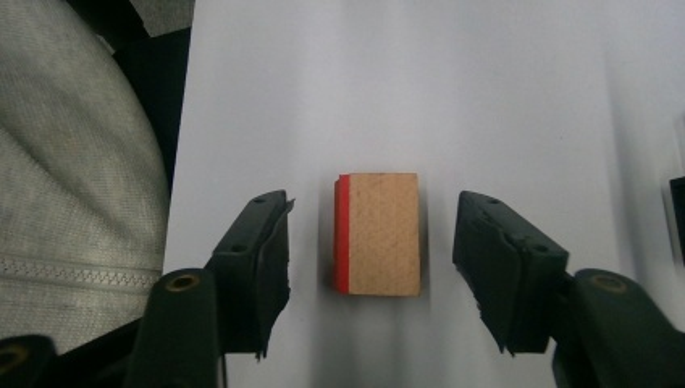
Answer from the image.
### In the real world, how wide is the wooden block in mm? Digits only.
25

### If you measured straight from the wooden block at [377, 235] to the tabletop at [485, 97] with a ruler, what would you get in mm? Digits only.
63

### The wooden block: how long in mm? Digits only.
35

